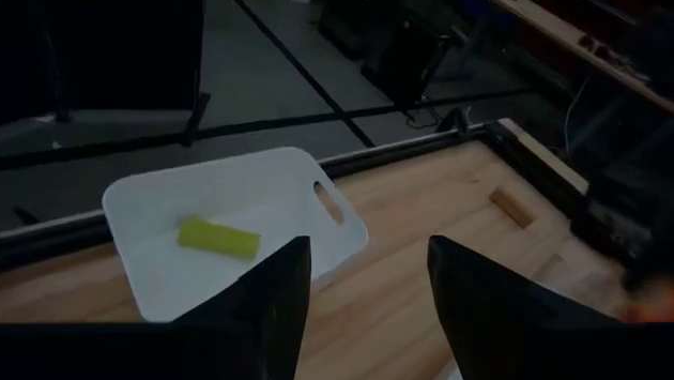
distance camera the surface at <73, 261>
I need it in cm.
Looks like 31.0 cm.
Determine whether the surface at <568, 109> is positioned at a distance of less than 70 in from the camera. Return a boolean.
False
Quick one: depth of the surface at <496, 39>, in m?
Estimated at 3.783 m.
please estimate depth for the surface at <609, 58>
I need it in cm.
It's 232.2 cm away.
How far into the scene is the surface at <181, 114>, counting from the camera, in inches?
About 70.5 in from the camera.
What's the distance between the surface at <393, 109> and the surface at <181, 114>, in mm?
1458 mm or so.
